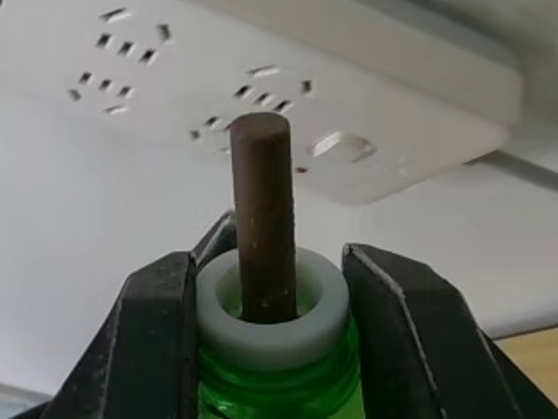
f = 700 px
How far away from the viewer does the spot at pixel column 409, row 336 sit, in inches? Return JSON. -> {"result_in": 3}
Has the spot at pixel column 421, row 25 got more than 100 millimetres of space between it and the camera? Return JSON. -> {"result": true}
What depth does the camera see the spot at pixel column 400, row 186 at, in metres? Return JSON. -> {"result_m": 0.24}
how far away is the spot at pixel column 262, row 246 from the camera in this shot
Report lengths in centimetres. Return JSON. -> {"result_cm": 9}
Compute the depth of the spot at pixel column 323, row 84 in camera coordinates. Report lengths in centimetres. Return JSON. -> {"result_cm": 19}
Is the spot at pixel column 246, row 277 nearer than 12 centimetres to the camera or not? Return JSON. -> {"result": true}
